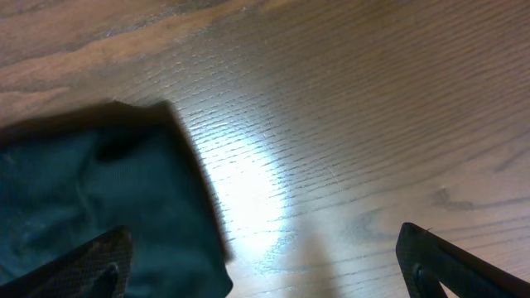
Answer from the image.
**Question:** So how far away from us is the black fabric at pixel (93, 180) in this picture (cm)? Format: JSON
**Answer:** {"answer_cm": 19.5}

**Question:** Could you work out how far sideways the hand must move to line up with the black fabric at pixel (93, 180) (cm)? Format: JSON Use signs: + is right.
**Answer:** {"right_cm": -12.5}

